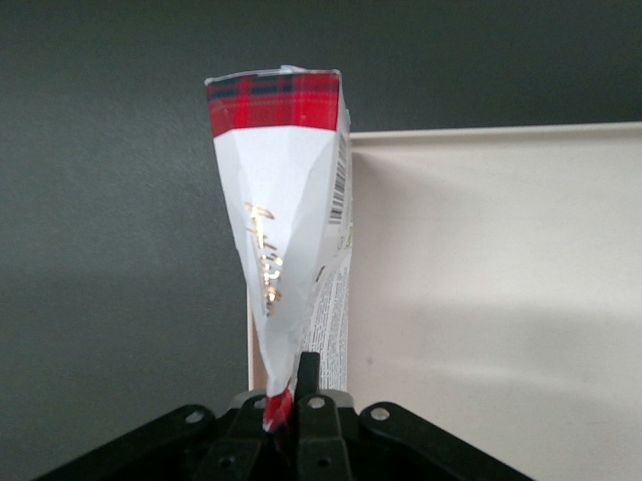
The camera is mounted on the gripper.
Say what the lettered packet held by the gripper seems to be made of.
It seems to be made of thin, flexible plastic or foil-like wrapping.
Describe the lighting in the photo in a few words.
Dim and uneven.
I'm trying to figure out how much farther back point column 456, row 358 is than the spot at column 285, row 200. Any idea? A rough figure will do. Use a full sentence.
Relative to the spot at column 285, row 200, point column 456, row 358 is further back by 110 mm.
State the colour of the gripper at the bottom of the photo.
The gripper is black.
Guess how far point column 121, row 86 is from the lens. A rough figure will do. Tell me briefly.
The depth of point column 121, row 86 is 238 mm.
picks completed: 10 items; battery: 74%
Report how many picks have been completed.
10 items have been picked so far.
